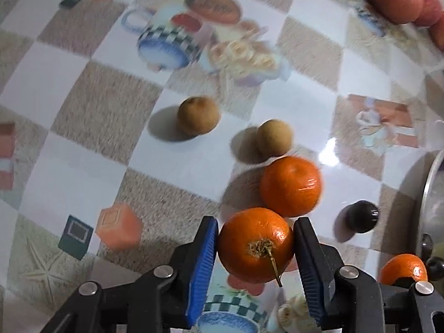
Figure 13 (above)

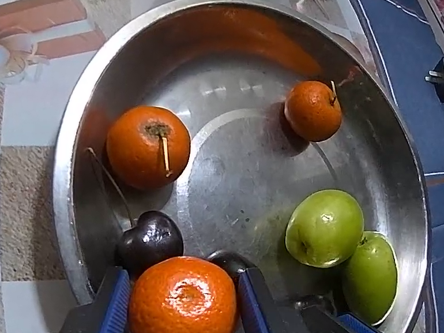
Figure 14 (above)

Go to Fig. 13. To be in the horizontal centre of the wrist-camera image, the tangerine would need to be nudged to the left.
